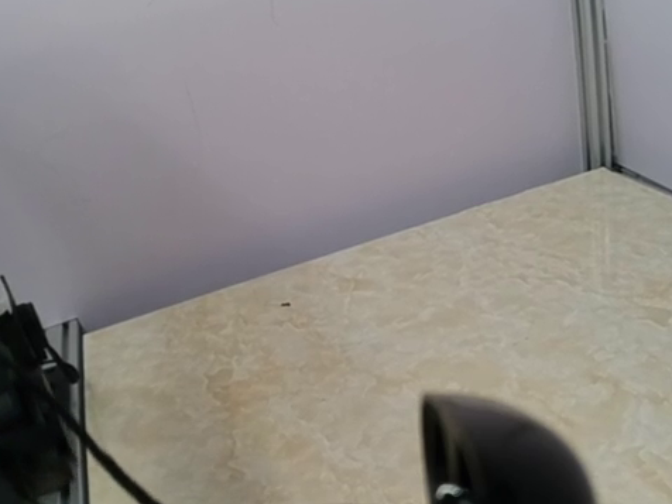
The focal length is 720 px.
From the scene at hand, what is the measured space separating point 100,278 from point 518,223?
0.50 m

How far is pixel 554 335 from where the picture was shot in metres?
0.62

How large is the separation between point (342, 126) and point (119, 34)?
0.923 ft

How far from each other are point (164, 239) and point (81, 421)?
0.27 meters

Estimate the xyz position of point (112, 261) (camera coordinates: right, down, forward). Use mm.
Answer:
(-263, 11, 826)

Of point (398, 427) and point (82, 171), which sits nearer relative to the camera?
point (398, 427)

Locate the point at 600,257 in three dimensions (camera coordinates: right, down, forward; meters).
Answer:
(0.277, 0.005, 0.730)

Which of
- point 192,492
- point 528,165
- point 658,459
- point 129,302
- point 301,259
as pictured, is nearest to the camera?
point 658,459

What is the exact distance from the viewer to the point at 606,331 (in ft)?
2.00

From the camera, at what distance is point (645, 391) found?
0.53 metres

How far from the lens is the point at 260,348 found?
2.287 ft

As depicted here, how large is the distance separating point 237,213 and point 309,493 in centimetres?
42.9

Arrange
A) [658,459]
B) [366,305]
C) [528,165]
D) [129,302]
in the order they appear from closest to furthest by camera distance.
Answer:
[658,459], [366,305], [129,302], [528,165]

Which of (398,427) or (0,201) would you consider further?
(0,201)

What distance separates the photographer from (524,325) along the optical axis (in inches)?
25.33

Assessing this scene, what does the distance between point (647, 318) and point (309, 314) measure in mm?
331

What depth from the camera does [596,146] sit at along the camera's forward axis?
98.1cm

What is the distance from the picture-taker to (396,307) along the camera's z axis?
71.9cm

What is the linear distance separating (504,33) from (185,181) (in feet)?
1.45

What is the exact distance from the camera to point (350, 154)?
2.885ft

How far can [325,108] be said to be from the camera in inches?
33.38

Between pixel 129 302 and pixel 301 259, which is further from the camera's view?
pixel 301 259

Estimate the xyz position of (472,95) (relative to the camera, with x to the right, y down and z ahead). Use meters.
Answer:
(0.174, -0.201, 0.908)
